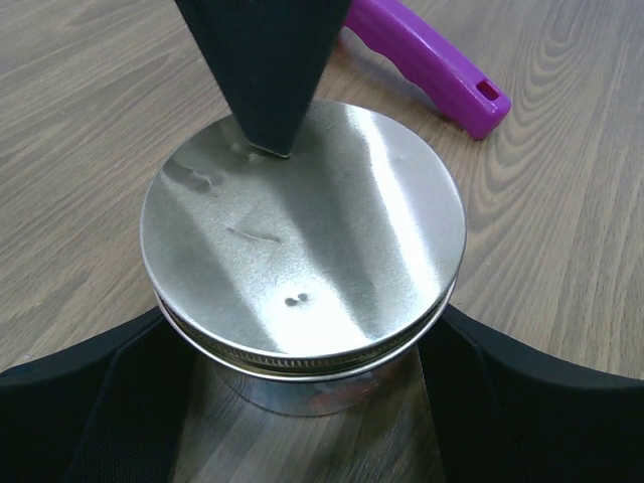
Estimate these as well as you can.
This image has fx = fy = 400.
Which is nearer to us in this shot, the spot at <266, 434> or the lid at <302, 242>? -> the lid at <302, 242>
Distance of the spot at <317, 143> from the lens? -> approx. 11.0 cm
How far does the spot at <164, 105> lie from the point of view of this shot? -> approx. 21.7 cm
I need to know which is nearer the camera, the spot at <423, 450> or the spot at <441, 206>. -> the spot at <441, 206>
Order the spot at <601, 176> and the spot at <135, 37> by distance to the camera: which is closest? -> the spot at <601, 176>
